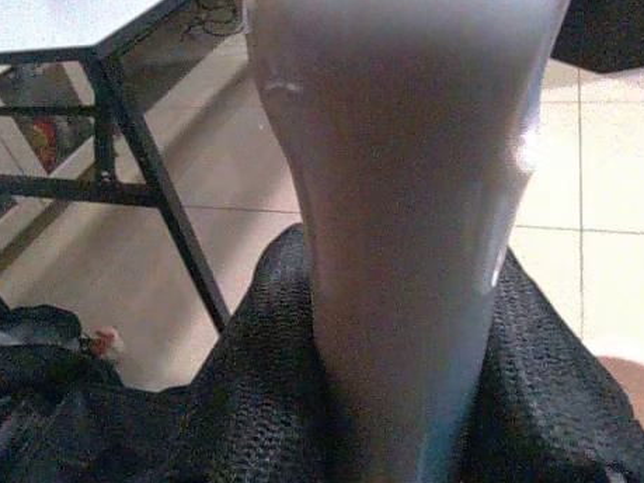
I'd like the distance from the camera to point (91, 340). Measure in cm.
Approx. 105.4 centimeters
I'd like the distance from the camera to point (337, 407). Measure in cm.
Approx. 6.4 centimeters
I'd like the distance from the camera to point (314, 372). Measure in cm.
Approx. 6.4 centimeters
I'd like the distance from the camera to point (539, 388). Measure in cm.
Approx. 6.1 centimeters
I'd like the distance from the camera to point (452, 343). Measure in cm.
Approx. 5.8 centimeters
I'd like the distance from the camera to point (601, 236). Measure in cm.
Approx. 107.3 centimeters
